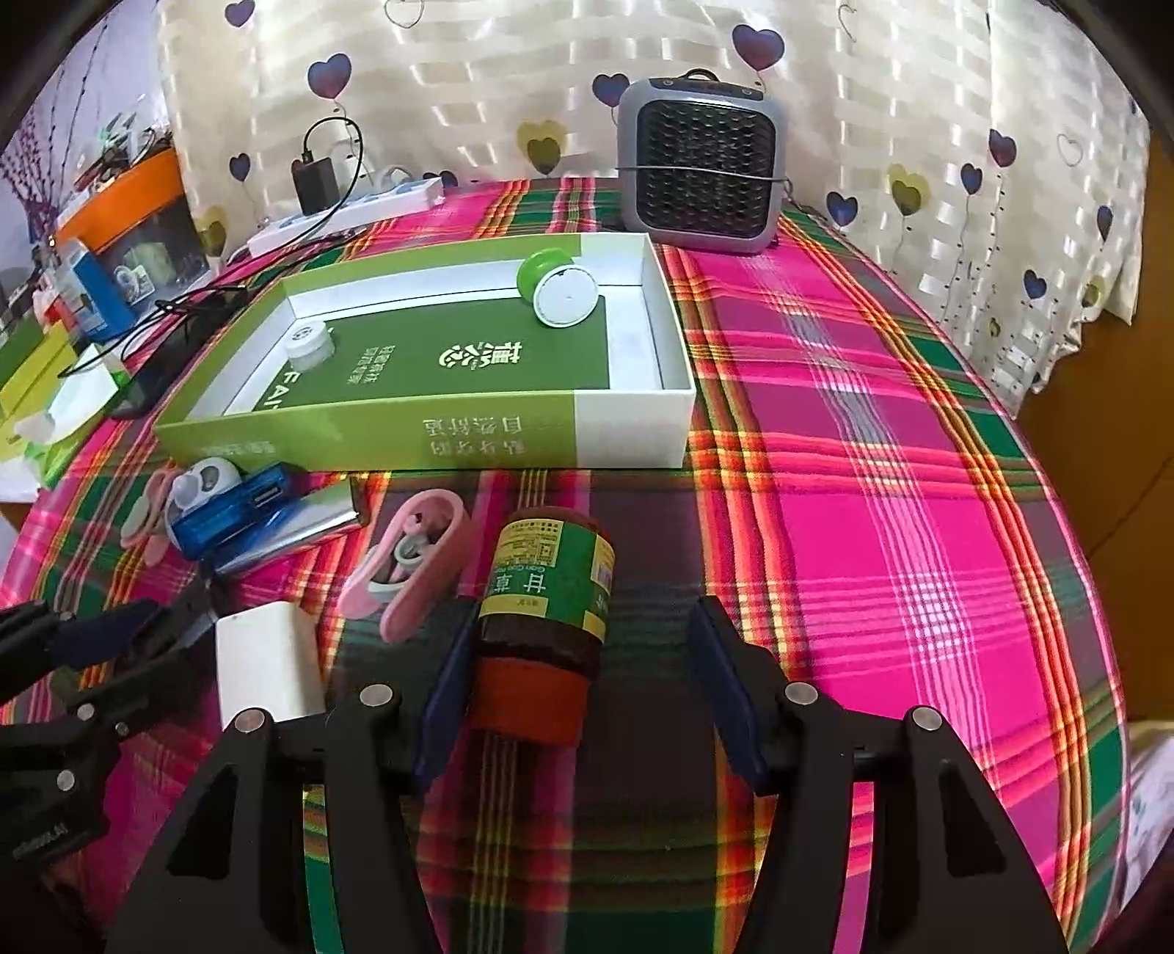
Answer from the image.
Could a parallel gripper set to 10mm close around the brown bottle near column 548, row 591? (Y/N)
N
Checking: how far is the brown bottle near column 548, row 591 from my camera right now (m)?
approx. 0.100m
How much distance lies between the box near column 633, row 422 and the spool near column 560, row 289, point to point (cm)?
approx. 9.9cm
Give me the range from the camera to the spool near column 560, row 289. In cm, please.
approx. 20.0cm
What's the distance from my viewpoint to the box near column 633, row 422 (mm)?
approx. 141mm
